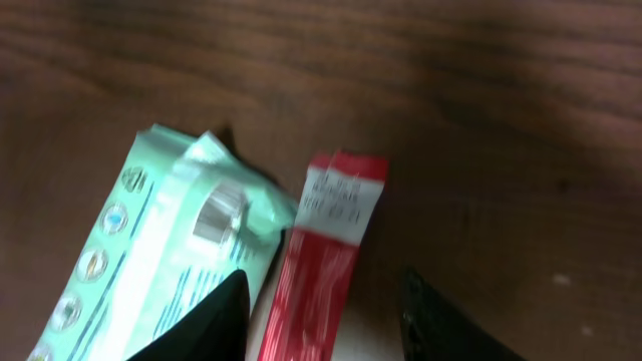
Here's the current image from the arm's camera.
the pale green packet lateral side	left
